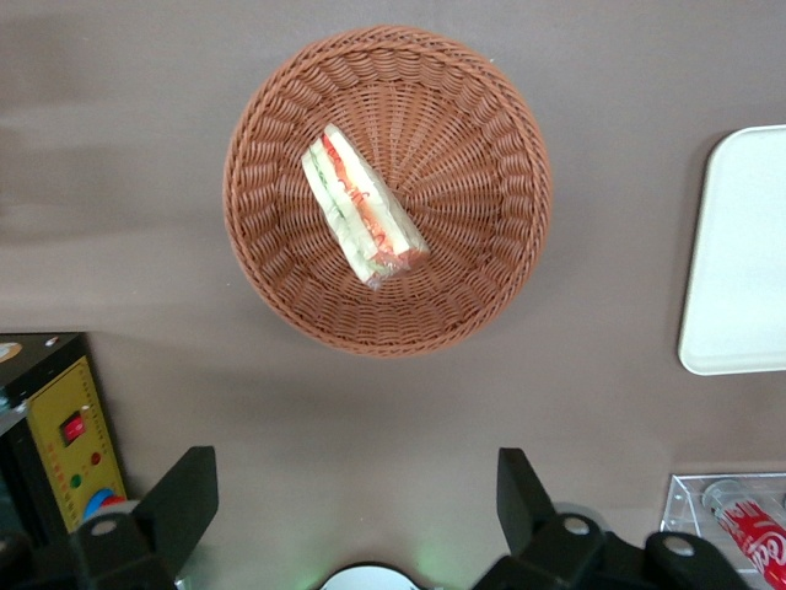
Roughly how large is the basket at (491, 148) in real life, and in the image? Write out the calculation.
Real span ≈ 29.0 cm
Edge pixels: (272, 307), (503, 76)
Span in the image = √((503 − 272)² + (307 − 76)²) = 327 px
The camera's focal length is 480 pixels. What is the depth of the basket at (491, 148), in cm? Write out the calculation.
Depth = focal length × real span / span in the image = 480 × 29.0 / 327 = 42.6 cm
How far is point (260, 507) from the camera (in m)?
0.626
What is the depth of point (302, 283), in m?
0.487
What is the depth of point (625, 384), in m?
0.555
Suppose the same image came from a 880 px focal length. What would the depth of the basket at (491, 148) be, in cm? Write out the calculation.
Depth = focal length × real span / span in the image = 880 × 29.0 / 327 = 78.0 cm
